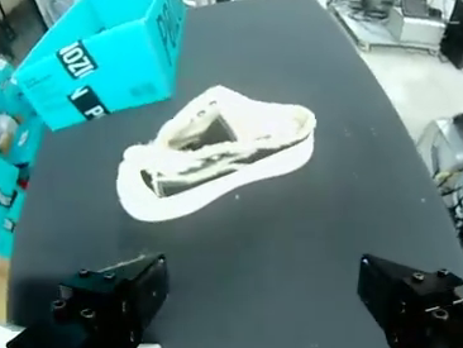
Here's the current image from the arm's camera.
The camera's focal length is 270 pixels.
Edge to edge, the shoe at <185, 165> spans 11.7 centimetres.
